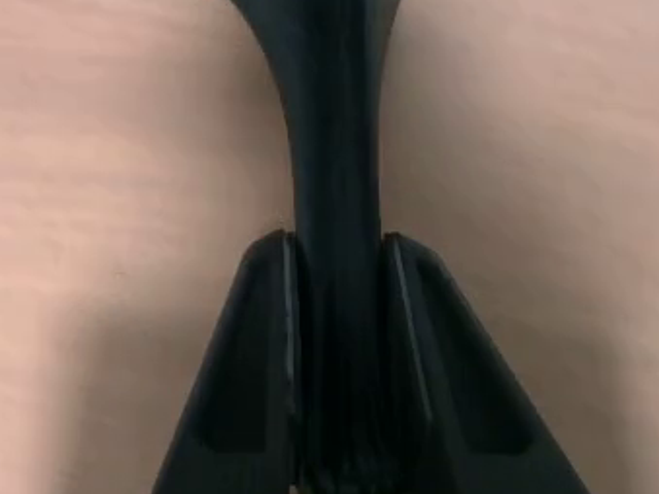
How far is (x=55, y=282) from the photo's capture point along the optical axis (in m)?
0.135

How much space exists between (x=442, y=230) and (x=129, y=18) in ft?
0.311

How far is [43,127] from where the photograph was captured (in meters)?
0.148

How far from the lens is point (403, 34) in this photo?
16.9cm

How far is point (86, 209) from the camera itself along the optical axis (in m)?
0.140

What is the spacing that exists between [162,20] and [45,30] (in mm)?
30

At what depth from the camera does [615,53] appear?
0.171 metres

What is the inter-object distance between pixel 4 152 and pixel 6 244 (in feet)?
0.076

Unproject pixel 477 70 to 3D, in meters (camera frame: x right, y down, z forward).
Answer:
(0.037, -0.045, 0.166)

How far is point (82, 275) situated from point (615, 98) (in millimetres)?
137

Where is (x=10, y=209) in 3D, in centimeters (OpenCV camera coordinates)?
(-7.3, -0.9, 14.0)

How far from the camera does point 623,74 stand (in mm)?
169

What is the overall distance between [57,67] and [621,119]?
0.462 ft

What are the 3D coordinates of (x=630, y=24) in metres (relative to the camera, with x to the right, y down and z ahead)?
(0.079, -0.059, 0.174)

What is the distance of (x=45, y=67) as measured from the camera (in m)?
0.154

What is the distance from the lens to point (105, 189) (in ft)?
0.467

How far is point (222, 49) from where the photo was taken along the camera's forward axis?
15.7 centimetres

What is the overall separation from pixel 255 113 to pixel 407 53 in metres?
0.045
